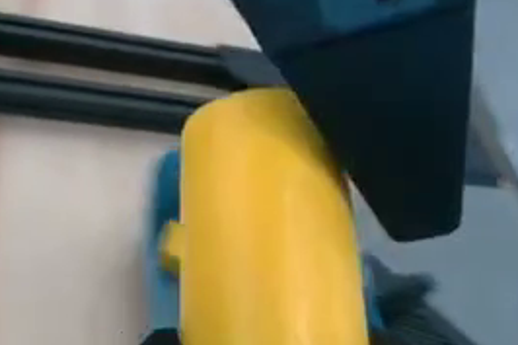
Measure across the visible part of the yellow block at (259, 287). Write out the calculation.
True size ≈ 2.9 cm
Edges: (182, 295), (361, 277)
Size in pixels = √((361 − 182)² + (295 − 277)²) = 180 px
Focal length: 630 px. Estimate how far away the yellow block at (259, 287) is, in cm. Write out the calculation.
Distance from the camera = focal length × true size ÷ size in pixels = 630 × 2.9 ÷ 180 = 10.2 cm
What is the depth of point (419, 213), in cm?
10.5
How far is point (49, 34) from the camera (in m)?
0.446
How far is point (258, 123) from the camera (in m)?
0.105
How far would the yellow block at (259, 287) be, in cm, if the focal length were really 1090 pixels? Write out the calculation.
Distance from the camera = focal length × true size ÷ size in pixels = 1090 × 2.9 ÷ 180 = 17.6 cm
